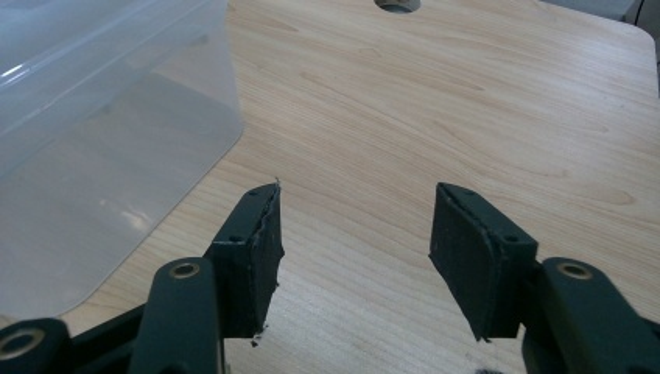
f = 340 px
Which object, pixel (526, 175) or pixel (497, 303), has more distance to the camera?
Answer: pixel (526, 175)
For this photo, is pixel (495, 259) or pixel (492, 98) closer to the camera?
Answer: pixel (495, 259)
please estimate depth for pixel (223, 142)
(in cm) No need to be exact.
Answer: 22 centimetres
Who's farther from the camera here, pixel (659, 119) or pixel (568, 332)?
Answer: pixel (659, 119)
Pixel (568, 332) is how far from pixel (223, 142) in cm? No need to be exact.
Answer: 21 centimetres
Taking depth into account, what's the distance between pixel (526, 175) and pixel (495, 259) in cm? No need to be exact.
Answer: 19 centimetres
